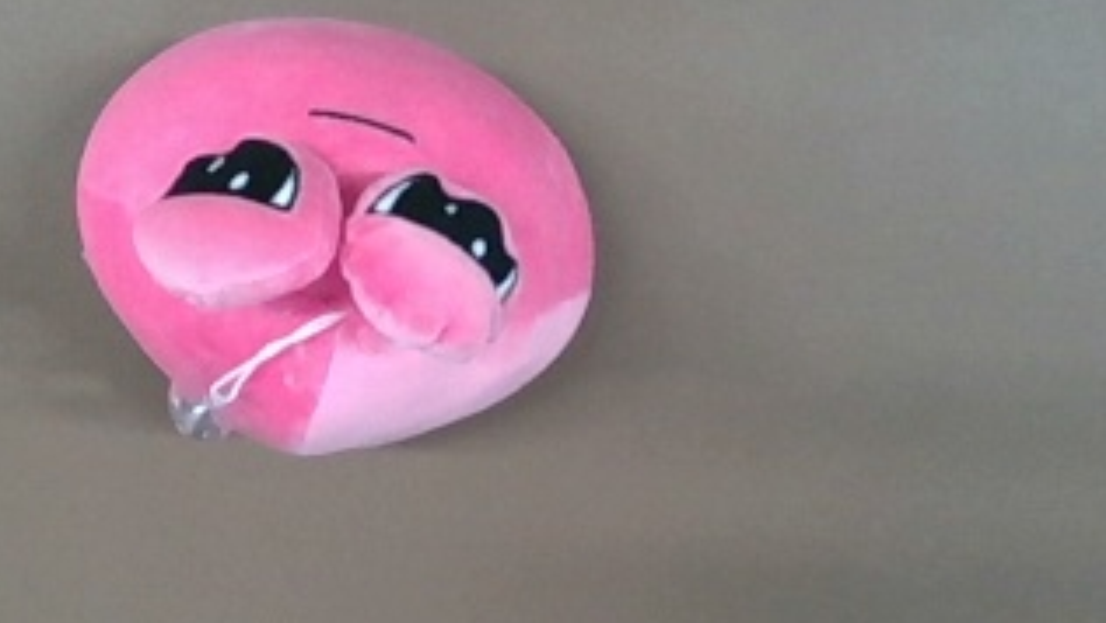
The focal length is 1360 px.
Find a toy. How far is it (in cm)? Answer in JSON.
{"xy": [337, 225], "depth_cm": 39.9}
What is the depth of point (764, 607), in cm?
60.3
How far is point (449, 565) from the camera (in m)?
0.599
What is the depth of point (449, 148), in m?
0.440
